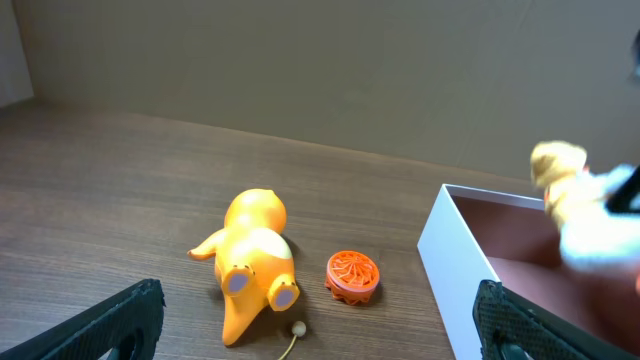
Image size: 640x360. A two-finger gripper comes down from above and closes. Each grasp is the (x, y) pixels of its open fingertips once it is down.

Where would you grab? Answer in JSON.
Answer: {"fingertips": [[315, 270], [385, 294]]}

